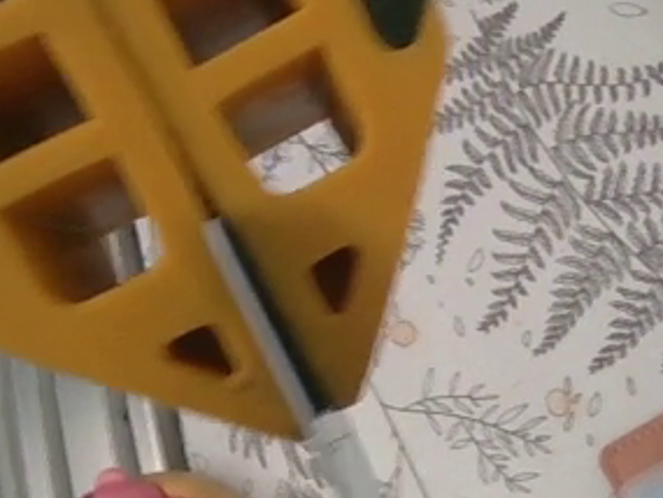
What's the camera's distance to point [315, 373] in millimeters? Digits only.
85
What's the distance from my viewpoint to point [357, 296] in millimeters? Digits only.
84
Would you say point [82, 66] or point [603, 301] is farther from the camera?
point [603, 301]
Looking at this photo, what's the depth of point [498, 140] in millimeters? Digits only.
308
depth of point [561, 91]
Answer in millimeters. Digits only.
304
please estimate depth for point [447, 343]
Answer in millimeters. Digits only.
292
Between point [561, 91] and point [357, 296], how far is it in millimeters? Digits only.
239
